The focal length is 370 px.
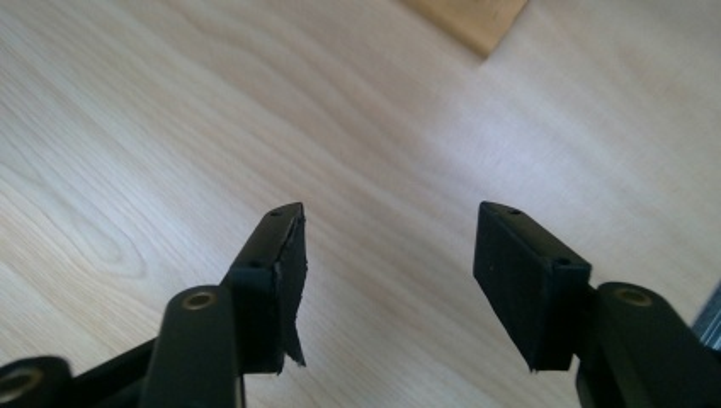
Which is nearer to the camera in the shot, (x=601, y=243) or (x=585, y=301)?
(x=585, y=301)

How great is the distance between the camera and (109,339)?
0.554ft

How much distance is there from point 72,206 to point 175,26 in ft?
0.338

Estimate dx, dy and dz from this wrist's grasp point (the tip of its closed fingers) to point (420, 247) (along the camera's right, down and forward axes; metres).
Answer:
(0.021, 0.012, 0.066)

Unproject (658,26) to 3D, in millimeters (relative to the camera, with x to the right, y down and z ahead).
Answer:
(158, -94, 194)

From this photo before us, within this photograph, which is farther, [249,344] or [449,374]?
[449,374]

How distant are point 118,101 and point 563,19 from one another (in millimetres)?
232

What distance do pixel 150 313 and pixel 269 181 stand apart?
83mm

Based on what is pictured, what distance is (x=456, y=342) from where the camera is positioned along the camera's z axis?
0.568 feet

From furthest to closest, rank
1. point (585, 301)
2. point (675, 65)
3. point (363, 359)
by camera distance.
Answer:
point (675, 65) → point (363, 359) → point (585, 301)

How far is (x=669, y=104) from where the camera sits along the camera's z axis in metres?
0.189

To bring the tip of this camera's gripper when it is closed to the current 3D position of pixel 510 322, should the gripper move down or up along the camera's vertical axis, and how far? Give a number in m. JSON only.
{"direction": "down", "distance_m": 0.019}

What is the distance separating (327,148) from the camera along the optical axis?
182mm

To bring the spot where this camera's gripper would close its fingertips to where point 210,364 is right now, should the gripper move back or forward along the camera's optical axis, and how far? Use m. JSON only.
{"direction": "back", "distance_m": 0.059}

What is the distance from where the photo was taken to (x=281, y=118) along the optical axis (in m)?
0.183

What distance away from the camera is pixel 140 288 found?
0.566ft

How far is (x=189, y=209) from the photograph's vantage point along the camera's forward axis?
0.581 feet

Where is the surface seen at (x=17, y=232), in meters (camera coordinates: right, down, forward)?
(-0.162, 0.013, 0.174)

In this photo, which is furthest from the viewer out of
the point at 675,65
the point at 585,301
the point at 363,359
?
the point at 675,65

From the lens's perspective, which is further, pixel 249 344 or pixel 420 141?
pixel 420 141

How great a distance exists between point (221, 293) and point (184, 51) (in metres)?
0.163

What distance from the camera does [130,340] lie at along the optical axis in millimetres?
170

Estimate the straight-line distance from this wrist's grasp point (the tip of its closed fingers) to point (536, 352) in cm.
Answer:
5.1

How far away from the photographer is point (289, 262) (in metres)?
0.083

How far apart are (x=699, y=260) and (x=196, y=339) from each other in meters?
0.229

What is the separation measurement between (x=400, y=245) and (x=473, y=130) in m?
0.069

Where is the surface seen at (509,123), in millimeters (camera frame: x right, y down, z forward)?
(76, -41, 186)
